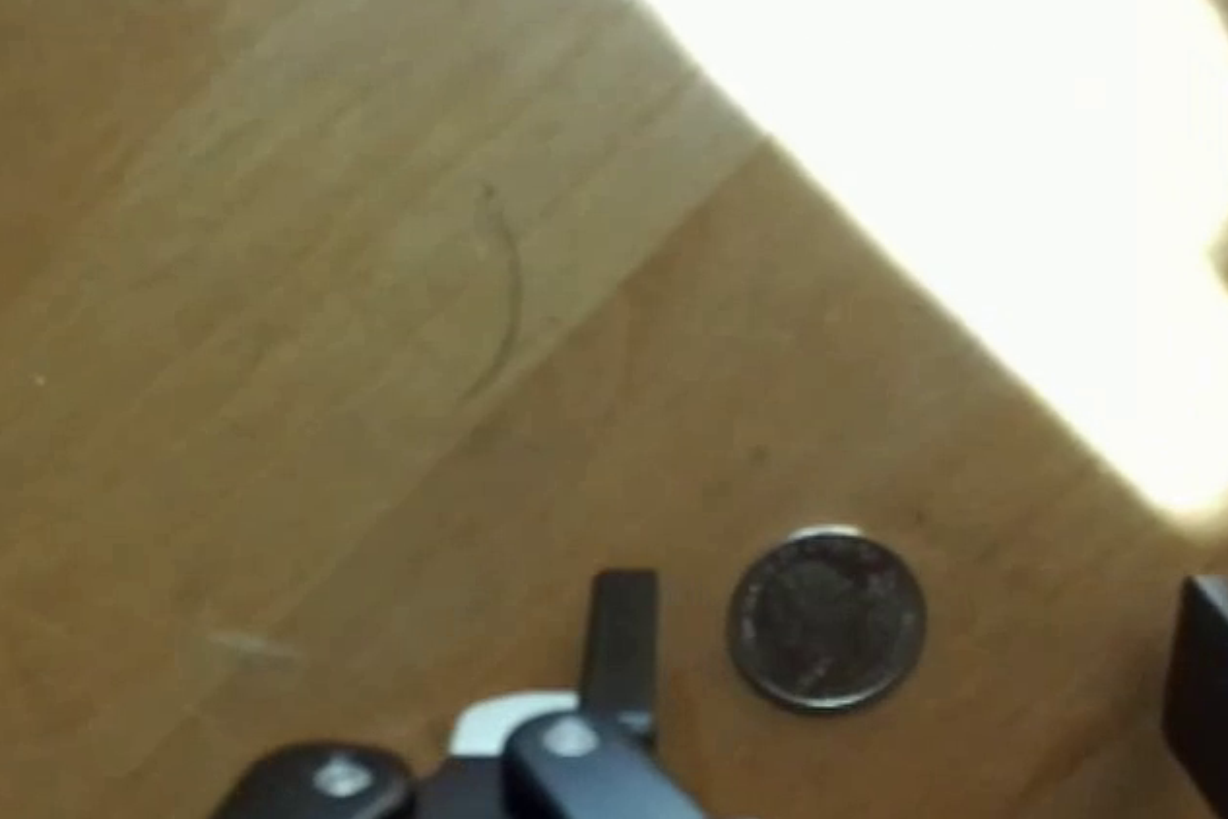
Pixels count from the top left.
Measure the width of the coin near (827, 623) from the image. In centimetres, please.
2.4 cm
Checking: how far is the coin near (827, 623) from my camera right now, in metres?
0.176 m
